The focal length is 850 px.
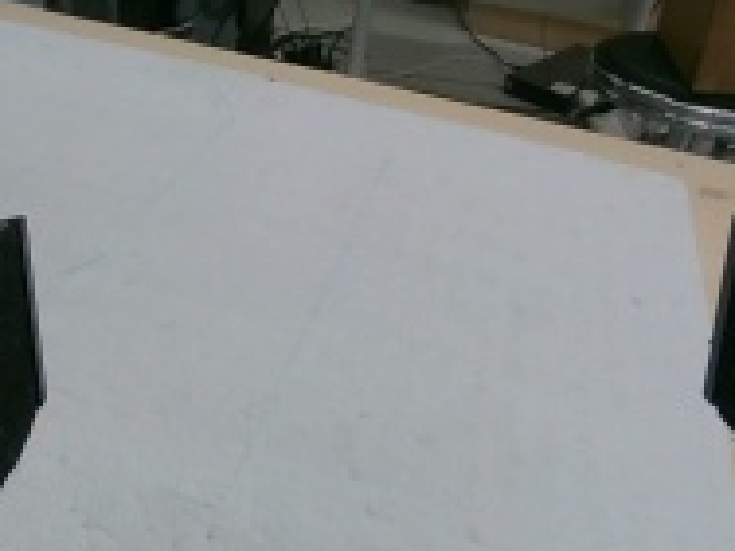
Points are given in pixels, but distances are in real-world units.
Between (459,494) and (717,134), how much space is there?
3.488ft

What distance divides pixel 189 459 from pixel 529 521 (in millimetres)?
87

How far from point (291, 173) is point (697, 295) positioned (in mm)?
162

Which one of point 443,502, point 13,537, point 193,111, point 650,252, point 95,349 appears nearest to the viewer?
point 13,537

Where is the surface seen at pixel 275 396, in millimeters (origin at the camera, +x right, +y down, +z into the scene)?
(-27, 34, 241)

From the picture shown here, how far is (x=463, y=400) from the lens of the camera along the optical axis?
0.835 feet

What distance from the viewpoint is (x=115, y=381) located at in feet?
0.773

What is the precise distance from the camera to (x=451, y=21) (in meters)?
2.671

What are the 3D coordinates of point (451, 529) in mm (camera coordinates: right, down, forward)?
(20, 62, 214)

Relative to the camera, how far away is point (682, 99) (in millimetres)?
1147

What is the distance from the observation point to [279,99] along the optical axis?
0.415m

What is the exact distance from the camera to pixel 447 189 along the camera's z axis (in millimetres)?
364

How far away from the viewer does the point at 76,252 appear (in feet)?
0.927

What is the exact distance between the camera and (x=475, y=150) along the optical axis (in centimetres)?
40.1

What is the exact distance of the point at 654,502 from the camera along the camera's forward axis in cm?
23.4

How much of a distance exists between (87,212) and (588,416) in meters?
0.184

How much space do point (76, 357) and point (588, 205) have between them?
0.228 meters

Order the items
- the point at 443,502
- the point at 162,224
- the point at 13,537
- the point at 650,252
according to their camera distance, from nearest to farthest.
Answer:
the point at 13,537 → the point at 443,502 → the point at 162,224 → the point at 650,252

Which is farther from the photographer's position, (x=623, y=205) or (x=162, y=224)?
(x=623, y=205)

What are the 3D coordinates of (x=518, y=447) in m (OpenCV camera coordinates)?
(0.041, 0.047, 0.242)

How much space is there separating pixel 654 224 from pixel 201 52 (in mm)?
254

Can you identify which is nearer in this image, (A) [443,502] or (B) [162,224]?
(A) [443,502]
